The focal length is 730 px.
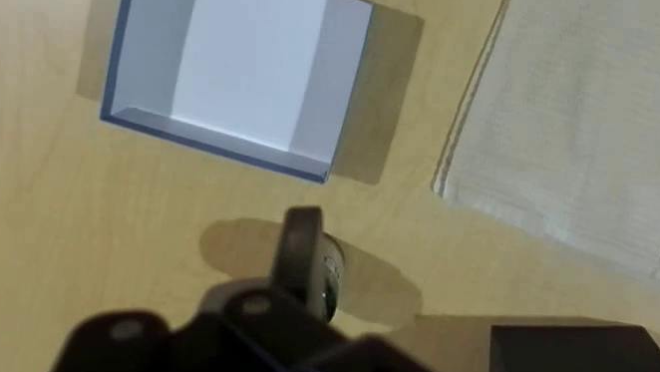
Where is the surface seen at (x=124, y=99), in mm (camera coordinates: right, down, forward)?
(-143, -61, 523)

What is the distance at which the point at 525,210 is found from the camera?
21.06 inches

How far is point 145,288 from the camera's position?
0.584 metres

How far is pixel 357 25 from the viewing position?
1.698 feet

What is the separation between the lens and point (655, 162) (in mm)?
519

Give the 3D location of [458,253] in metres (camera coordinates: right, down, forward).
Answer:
(0.098, 0.052, 0.554)

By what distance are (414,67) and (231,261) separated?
204 mm

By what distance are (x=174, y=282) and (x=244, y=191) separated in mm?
93

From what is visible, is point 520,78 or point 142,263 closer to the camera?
point 520,78

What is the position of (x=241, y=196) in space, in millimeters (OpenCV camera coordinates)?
(-66, 8, 558)

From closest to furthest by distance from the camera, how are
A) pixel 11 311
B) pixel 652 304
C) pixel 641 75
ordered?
pixel 641 75
pixel 652 304
pixel 11 311

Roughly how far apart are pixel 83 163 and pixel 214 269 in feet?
0.414

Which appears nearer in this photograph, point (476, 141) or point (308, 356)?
point (308, 356)

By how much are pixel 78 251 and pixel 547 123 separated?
0.368m

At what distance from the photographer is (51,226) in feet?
1.897

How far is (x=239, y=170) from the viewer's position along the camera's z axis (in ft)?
1.817

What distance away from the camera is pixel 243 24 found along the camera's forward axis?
20.65 inches

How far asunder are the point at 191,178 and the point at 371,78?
0.506 ft

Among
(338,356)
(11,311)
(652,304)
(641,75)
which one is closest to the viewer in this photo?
(338,356)

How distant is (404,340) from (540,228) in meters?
0.139

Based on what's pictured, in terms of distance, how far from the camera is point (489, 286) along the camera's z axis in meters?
0.559

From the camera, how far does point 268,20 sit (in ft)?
1.714

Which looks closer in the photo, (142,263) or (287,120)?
(287,120)
